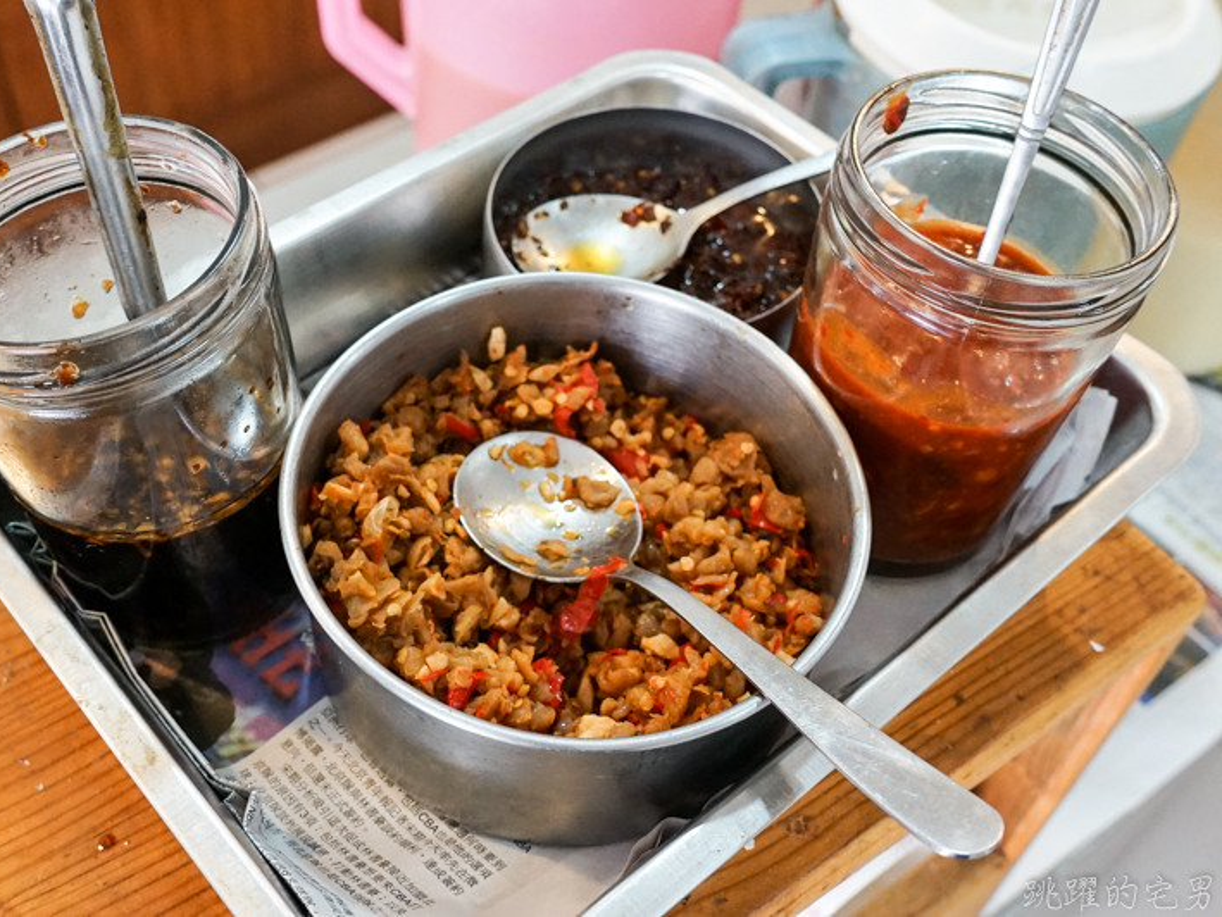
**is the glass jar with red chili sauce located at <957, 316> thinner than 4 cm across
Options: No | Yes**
No

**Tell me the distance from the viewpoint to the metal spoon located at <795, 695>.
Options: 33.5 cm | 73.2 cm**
33.5 cm

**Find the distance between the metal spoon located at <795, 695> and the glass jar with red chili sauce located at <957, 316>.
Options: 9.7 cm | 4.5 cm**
9.7 cm

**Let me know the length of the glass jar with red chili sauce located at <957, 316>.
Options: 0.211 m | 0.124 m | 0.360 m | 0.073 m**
0.124 m

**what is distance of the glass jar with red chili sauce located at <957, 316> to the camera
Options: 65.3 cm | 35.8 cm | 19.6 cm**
35.8 cm

